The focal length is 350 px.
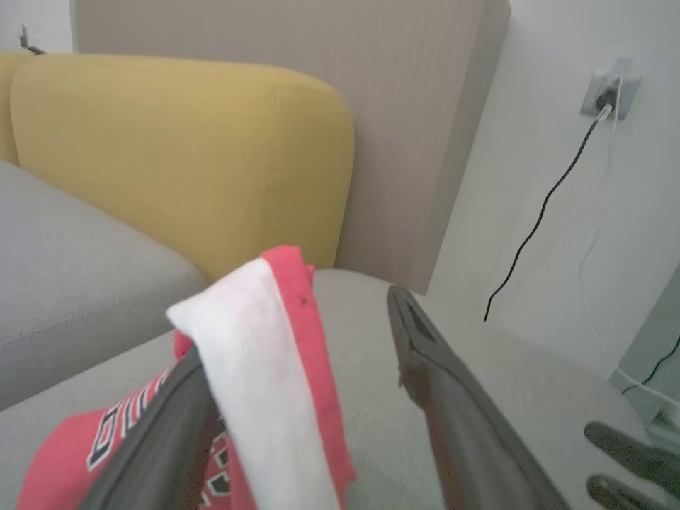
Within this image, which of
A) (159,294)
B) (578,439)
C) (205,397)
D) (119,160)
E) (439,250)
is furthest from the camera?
(439,250)

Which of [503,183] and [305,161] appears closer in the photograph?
[305,161]

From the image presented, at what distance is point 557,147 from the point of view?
2.715 ft

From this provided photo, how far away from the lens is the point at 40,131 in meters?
0.942

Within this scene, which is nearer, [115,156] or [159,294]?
[159,294]

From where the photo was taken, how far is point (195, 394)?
0.071 meters

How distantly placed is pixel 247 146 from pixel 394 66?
361mm

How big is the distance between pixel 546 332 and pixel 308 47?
927 mm

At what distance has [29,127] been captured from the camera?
97.5 centimetres

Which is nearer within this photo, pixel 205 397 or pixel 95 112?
pixel 205 397

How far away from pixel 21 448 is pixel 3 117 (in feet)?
4.492

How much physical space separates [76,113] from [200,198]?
1.636ft

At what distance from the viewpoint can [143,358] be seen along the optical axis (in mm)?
338

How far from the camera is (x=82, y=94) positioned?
785 millimetres

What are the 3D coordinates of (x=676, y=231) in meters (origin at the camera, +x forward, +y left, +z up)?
(0.755, -0.714, 0.051)

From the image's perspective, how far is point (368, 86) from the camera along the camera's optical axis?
753mm

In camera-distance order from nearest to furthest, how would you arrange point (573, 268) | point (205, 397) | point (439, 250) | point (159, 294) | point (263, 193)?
point (205, 397), point (159, 294), point (263, 193), point (573, 268), point (439, 250)

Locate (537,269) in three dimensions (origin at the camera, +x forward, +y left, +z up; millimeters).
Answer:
(906, -502, -38)

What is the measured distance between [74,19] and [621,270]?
1.973 m

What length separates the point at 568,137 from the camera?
2.669 ft

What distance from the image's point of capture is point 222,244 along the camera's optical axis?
638 millimetres

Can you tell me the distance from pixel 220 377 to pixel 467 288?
101.5 centimetres

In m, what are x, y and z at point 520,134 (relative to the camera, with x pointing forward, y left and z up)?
(0.857, -0.430, 0.287)
